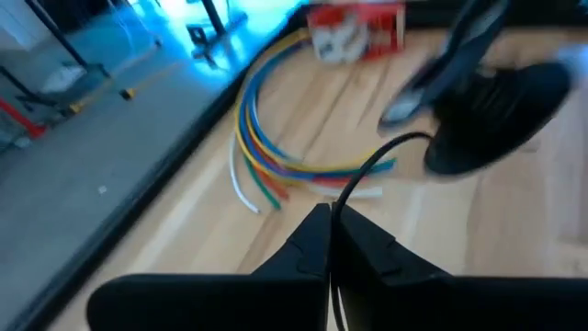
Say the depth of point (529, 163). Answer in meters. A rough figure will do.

Estimated at 0.26 meters.

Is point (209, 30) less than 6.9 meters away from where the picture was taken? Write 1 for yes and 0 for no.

1

